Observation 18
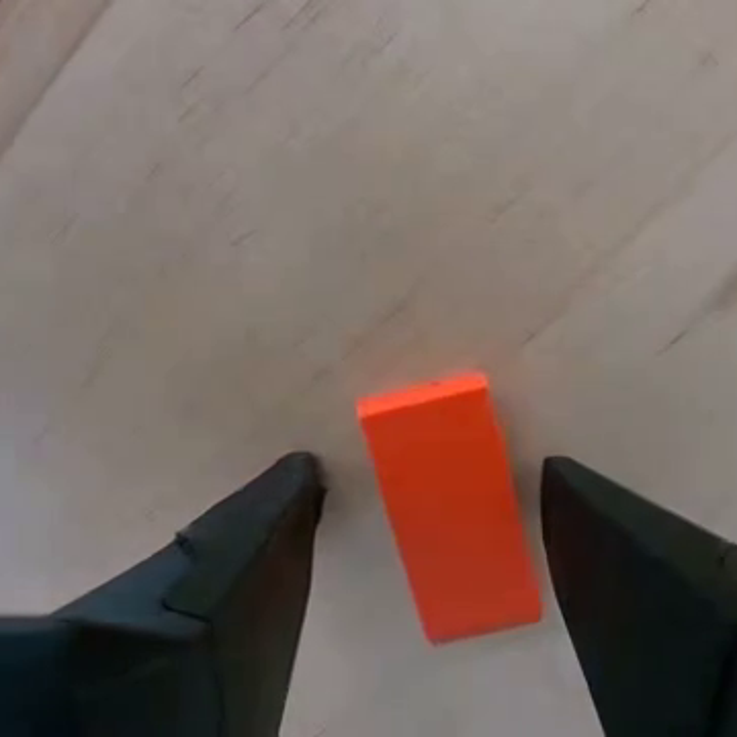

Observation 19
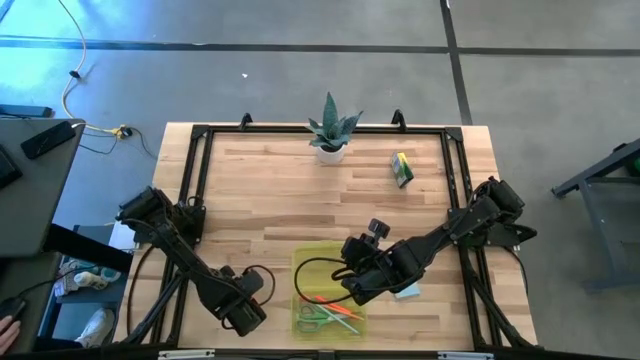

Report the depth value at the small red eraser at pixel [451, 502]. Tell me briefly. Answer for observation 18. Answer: About 3.8 inches.
